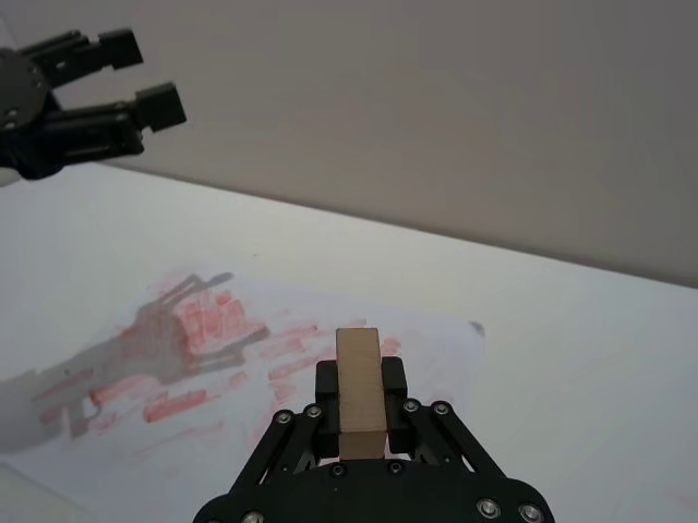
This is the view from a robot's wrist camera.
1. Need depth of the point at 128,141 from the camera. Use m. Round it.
0.21 meters
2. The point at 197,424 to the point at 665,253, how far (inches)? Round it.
15 inches
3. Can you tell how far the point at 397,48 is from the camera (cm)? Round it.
35 centimeters
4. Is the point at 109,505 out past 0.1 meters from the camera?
Yes
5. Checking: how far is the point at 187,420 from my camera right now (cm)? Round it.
28 centimeters
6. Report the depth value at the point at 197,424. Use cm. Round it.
28 centimeters
